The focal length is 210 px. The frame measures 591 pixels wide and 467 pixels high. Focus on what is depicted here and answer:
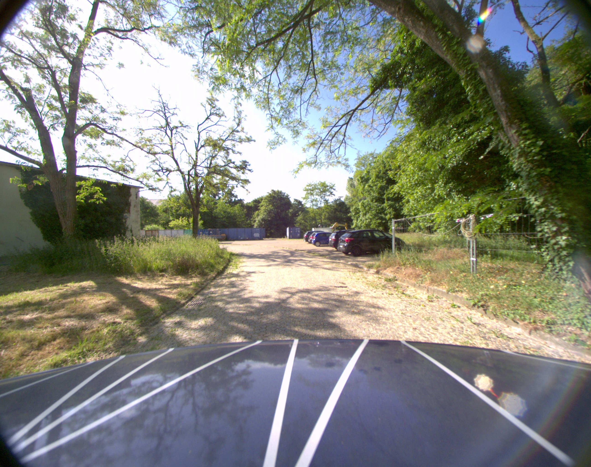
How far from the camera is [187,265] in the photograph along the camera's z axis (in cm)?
833

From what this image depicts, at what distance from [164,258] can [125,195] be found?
38.9 feet

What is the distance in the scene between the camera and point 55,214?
11.3 metres

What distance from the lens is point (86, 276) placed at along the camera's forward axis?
7.69m

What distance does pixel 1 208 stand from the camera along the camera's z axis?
915 cm

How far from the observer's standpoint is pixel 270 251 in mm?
18821

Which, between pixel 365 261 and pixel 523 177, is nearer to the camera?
pixel 523 177

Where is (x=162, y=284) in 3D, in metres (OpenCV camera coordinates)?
(-4.64, 1.67, 7.19)

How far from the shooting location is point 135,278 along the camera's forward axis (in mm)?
7627

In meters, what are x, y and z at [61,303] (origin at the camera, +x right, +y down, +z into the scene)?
(-5.44, 1.57, 4.80)

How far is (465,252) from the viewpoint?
8.86 meters

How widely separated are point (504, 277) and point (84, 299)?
10995 mm

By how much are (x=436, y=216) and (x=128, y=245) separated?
12.3m

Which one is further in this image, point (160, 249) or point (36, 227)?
point (36, 227)

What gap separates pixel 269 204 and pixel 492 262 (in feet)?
179

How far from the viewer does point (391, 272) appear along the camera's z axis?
7212 mm

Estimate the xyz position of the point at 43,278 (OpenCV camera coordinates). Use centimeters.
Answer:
(-937, 157, 769)

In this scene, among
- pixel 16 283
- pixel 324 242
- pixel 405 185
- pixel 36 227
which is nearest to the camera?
pixel 16 283

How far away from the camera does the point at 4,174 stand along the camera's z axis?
30.3ft

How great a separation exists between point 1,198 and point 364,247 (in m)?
17.7

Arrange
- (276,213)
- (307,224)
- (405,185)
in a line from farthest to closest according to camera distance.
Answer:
(307,224), (276,213), (405,185)

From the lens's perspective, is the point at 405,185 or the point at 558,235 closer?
the point at 558,235

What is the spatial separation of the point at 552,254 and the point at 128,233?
22005 millimetres
